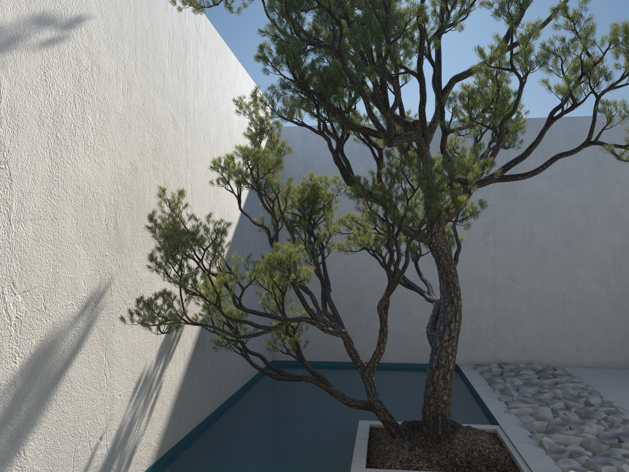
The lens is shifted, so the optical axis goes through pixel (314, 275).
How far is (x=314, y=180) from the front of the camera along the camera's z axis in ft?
12.9

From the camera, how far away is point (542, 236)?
603cm

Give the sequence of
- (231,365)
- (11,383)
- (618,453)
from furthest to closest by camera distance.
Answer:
(231,365) > (618,453) > (11,383)

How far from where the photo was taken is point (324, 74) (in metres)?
2.56

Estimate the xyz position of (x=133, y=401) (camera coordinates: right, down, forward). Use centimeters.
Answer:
(-96, 67, 290)

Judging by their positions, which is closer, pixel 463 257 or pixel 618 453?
pixel 618 453

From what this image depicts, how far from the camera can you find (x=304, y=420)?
4178mm

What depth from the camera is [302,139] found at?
20.8 feet

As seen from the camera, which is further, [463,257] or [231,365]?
[463,257]

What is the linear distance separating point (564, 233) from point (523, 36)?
4376mm

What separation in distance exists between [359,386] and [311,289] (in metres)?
1.48

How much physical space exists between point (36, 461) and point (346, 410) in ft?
8.94

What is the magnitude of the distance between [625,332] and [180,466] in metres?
5.02

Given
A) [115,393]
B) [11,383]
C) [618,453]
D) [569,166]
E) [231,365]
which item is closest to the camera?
[11,383]

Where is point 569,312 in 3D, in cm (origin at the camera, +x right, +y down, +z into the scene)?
(282, 41, 601)

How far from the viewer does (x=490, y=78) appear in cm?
258

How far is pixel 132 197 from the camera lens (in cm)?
288

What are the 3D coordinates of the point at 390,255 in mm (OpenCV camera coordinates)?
(414, -106, 2967)

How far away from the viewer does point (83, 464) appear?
2.42 metres

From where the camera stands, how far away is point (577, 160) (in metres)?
5.96

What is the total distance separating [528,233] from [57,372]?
5211 mm

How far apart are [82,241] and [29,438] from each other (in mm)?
845

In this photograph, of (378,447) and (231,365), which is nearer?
(378,447)
